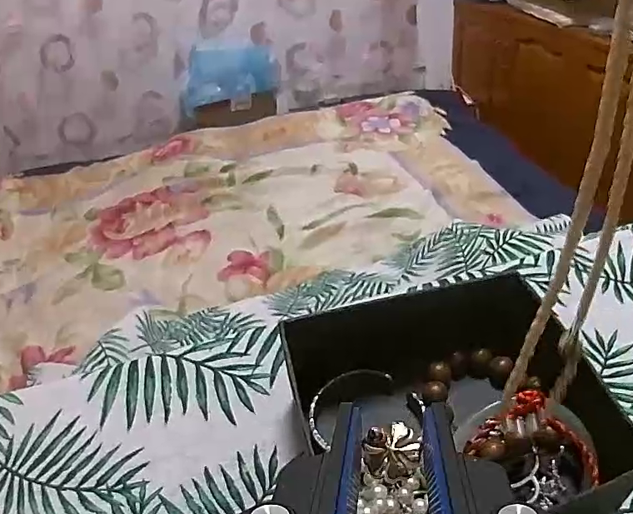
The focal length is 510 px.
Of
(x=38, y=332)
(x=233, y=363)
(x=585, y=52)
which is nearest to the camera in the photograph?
(x=233, y=363)

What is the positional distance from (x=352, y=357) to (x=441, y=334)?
0.049m

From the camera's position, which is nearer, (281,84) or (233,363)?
(233,363)

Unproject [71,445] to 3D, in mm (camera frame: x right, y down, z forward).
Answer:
(-146, 104, 258)

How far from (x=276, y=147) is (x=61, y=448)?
1065 mm

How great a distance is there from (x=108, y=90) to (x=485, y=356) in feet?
6.337

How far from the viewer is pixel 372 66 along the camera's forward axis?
202.4 cm

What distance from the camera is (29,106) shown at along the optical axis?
5.666 feet

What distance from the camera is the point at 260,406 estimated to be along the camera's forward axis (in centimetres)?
27.2

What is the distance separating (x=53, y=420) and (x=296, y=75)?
1921mm

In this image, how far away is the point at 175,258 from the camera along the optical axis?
0.910 meters

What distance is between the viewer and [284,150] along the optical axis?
1235mm

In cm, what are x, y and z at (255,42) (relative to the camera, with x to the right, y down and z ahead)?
(-26.2, -84.5, 190.3)

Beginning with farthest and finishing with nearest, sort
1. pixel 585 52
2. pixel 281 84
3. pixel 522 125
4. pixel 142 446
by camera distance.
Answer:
pixel 281 84 > pixel 522 125 > pixel 585 52 > pixel 142 446

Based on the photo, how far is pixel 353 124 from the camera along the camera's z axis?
52.41 inches

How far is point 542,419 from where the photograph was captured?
20.6cm

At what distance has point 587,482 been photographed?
7.43 inches

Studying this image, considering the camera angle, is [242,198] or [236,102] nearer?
[242,198]

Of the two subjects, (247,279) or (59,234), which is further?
(59,234)

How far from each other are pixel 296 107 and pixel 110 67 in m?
0.785

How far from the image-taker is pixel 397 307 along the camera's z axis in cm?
25.1

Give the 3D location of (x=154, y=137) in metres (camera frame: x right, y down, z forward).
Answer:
(-0.667, -0.488, 1.980)

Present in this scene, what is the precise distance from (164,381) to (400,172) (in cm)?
90.8
